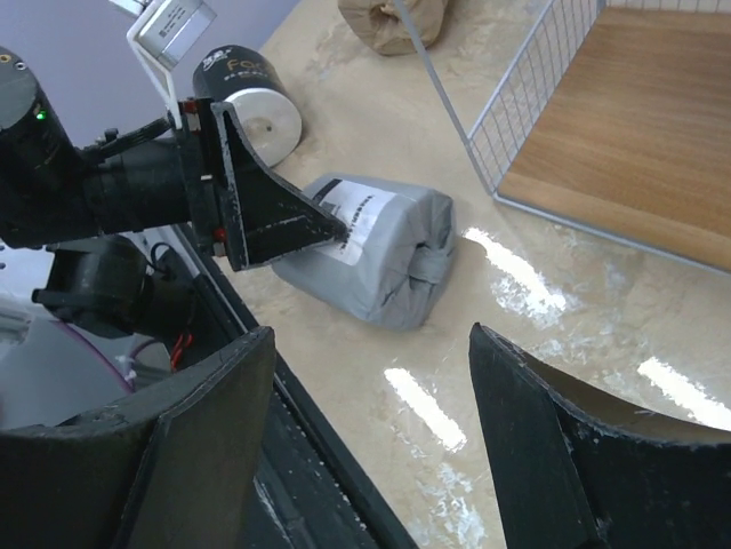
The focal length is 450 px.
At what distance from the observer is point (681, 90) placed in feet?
1.07

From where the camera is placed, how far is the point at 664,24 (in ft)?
1.15

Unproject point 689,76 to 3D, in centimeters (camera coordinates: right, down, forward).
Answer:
(23.3, -15.2, 32.8)

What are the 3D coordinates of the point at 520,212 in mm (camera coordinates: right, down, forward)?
(120, -57, 370)

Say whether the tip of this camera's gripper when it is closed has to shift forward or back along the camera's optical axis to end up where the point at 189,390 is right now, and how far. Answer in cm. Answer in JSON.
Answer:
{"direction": "back", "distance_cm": 5.9}

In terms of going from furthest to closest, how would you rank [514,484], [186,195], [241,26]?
[241,26] > [186,195] > [514,484]

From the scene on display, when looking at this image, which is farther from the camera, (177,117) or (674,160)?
(674,160)

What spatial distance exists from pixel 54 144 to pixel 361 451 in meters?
0.29

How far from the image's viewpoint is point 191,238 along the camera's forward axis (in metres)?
0.57

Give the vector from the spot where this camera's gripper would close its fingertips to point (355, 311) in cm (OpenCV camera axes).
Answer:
(-1.2, 0.3, 16.8)

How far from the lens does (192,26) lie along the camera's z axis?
0.819 feet

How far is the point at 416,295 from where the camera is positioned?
342mm

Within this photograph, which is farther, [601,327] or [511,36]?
[511,36]

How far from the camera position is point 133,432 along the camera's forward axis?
0.211ft

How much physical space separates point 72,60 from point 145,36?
1.366ft

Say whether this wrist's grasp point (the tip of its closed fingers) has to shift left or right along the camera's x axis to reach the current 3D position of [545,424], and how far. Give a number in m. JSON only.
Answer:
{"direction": "right", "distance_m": 0.033}

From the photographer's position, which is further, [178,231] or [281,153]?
[178,231]

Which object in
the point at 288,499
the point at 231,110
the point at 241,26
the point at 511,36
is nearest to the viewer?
the point at 231,110

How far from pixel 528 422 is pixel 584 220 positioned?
28.1cm

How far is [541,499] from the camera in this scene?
0.08m

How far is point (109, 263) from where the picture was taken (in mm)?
400

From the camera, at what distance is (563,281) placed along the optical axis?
33.5 centimetres

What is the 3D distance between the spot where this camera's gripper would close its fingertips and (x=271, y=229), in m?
0.16

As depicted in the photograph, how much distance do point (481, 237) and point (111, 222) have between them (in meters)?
0.27

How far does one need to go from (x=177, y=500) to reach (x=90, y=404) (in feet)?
1.92

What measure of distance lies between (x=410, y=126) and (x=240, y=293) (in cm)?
25.4

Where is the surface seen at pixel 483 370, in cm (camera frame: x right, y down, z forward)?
(3.1, 2.5, 12.9)
